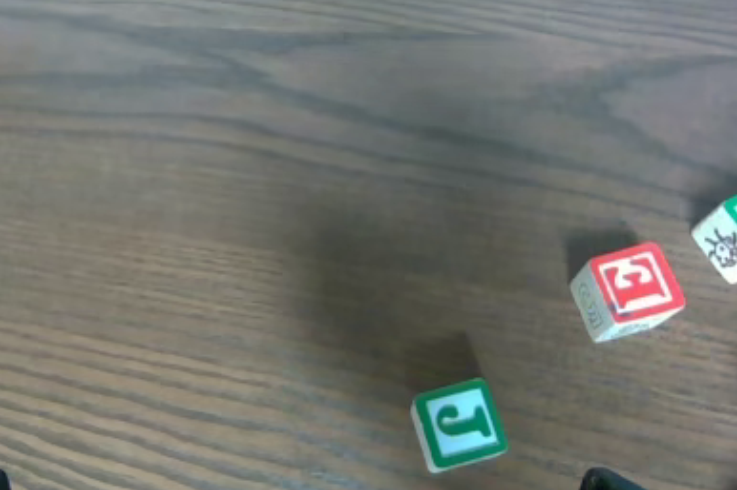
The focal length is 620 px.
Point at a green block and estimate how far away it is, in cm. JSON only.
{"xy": [455, 412], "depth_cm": 24.7}
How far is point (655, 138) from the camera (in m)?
0.31
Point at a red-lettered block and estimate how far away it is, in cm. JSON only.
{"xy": [629, 296], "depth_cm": 25.2}
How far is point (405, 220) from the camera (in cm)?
31.1
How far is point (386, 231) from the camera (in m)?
0.31
